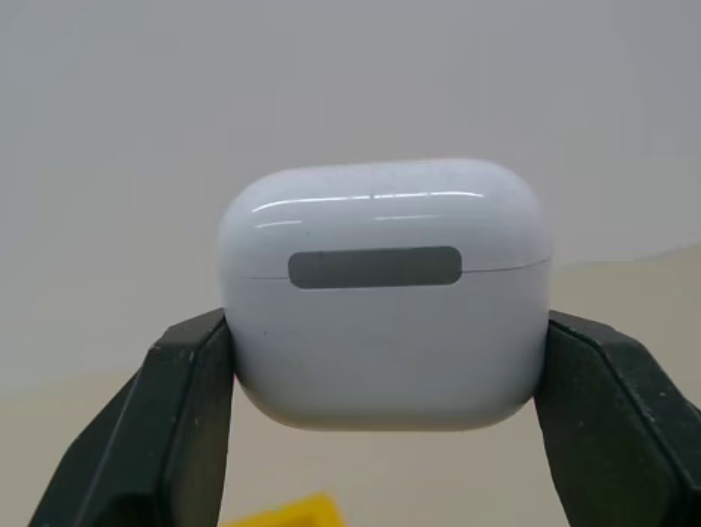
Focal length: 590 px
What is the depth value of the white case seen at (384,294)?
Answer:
~8.4cm
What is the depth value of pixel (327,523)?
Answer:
~23.8cm
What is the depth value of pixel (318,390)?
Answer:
~8.9cm
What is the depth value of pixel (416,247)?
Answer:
~8.3cm
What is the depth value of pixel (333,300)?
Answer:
~8.4cm
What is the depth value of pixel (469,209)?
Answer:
~8.2cm
